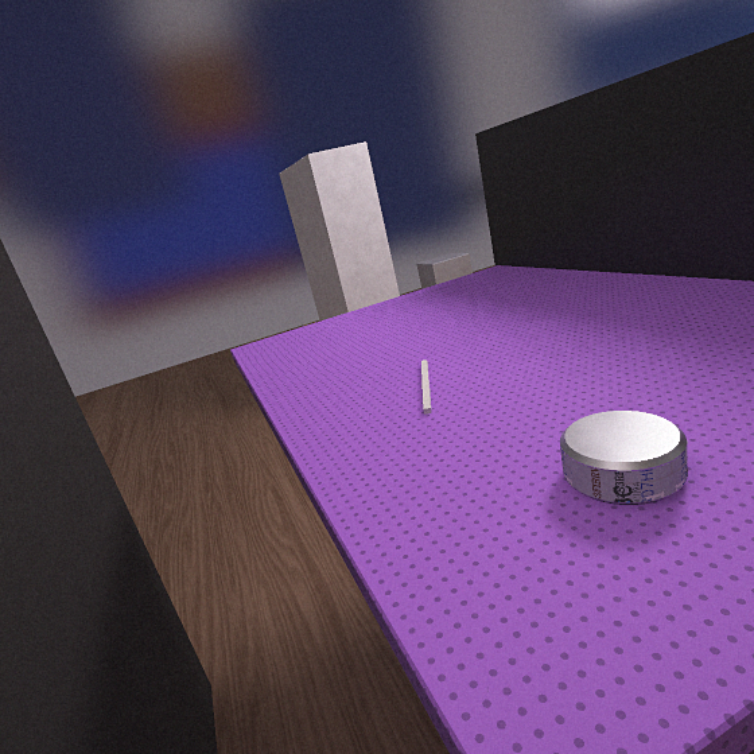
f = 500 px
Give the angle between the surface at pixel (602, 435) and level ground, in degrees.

0

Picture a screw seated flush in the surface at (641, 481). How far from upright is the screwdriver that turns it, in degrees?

90

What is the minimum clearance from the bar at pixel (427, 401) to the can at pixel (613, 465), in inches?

7

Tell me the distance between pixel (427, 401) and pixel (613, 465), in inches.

10

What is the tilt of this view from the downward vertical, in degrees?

71

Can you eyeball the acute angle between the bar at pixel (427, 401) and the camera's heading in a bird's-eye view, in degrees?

9

